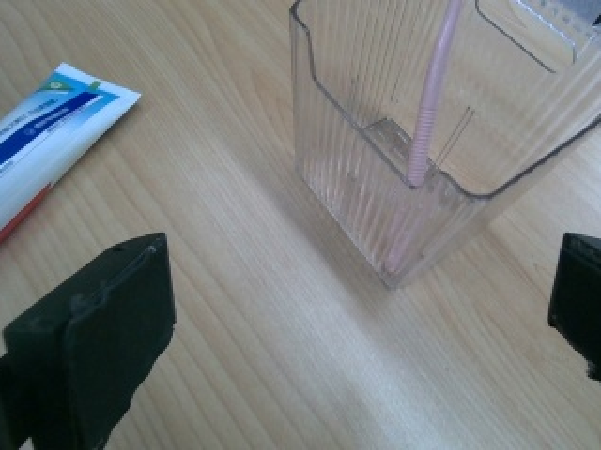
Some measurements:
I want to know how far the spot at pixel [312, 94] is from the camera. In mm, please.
The camera is 178 mm from the spot at pixel [312, 94].

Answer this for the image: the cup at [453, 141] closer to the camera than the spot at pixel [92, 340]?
No

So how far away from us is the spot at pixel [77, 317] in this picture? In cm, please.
Maybe 6.2 cm.

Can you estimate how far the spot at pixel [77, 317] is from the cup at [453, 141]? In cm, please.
22.8 cm or so.

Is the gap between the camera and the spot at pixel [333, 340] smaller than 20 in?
Yes

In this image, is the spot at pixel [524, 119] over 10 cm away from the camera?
Yes

